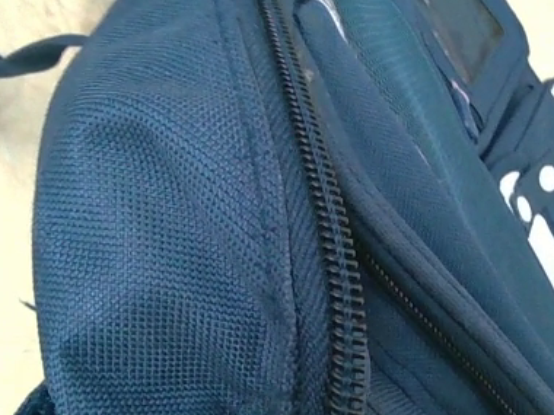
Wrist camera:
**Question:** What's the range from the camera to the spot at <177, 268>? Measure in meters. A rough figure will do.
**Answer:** 0.09 meters

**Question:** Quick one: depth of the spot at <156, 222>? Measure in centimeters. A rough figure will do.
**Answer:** 9 centimeters

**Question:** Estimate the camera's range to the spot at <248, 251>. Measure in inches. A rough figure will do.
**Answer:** 4 inches

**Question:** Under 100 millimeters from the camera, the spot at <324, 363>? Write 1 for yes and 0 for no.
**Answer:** 1

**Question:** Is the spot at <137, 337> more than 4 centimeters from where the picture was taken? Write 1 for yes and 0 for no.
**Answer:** 1

